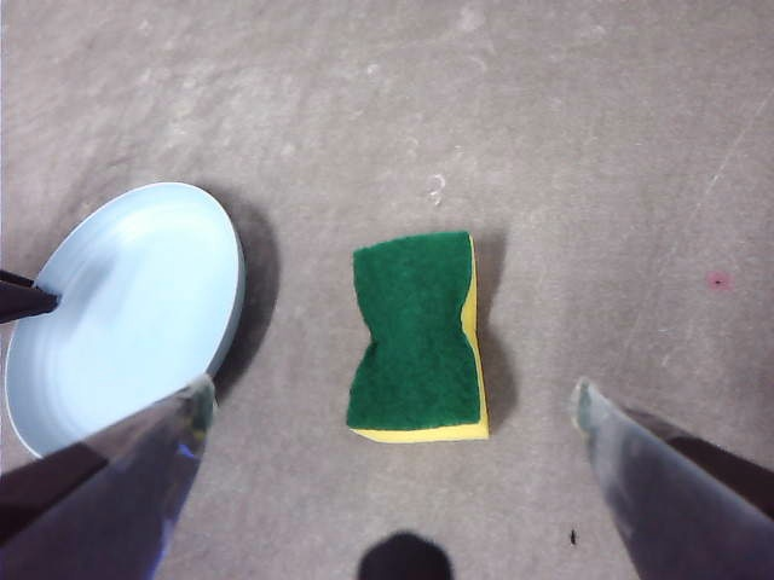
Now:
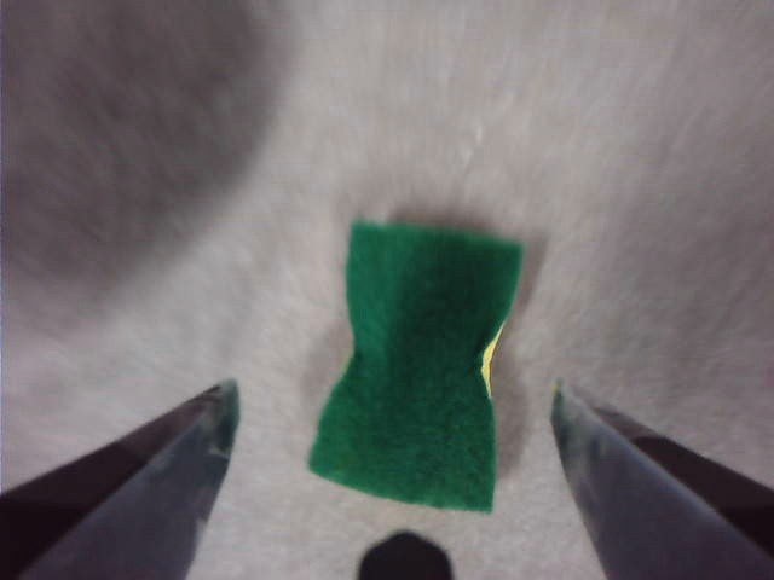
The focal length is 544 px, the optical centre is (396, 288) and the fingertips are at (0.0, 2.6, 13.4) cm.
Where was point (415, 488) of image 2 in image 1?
[419, 415]
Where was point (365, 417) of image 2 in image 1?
[379, 377]
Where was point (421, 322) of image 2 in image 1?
[405, 300]
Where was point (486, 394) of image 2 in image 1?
[466, 342]
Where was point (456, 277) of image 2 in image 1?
[423, 263]
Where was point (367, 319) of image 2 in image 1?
[372, 312]
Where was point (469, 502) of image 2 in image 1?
[461, 414]
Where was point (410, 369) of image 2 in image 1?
[404, 334]
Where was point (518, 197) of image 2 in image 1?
[478, 212]
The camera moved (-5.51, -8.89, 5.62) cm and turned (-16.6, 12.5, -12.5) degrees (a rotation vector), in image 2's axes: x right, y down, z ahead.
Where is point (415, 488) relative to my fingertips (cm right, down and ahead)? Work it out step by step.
Match in image 1: (419, 415)
Lens distortion: small
Without the rotation = (419, 415) rotated by (16.6, -12.5, 12.5) degrees = (289, 245)
Parallax in y = 245 - 488 = -243 px
Pixels from centre = 245 - 288 = -43 px
Depth = (focal length × move down - pixels from centre × move ahead) / parallax = (544 × (-8.89) - (-43) × 5.62) / (-243) = (-4836.16 - (-241.66)) / (-243) = -4594.5 / (-243) = 18.9 cm
Right of the camera = (x - centre x) × depth / focal length = (415 - 396) × 18.9 / 544 = 0.7 cm
Down from the camera = (y - centre y) × depth / focal length = (488 - 288) × 18.9 / 544 = 6.9 cm
Offset = (right, down, depth) - fingertips = (0.7, 6.9, 18.9) - (0.0, 2.6, 13.4) = (0.7, 4.3, 5.5) cm
Between the fingers? no
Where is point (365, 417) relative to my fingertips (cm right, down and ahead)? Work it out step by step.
Match in image 1: (379, 377)
Lens distortion: small
Without the rotation = (379, 377) rotated by (16.6, -12.5, 12.5) degrees = (256, 200)
Parallax in y = 200 - 417 = -217 px
Pixels from centre = 200 - 288 = -88 px
Depth = (focal length × move down - pixels from centre × move ahead) / parallax = (544 × (-8.89) - (-88) × 5.62) / (-217) = (-4836.16 - (-494.56)) / (-217) = -4341.6 / (-217) = 20.0 cm
Right of the camera = (x - centre x) × depth / focal length = (365 - 396) × 20.0 / 544 = -1.1 cm
Down from the camera = (y - centre y) × depth / focal length = (417 - 288) × 20.0 / 544 = 4.7 cm
Offset = (right, down, depth) - fingertips = (-1.1, 4.7, 20.0) - (0.0, 2.6, 13.4) = (-1.1, 2.1, 6.6) cm
Between the fingers? no
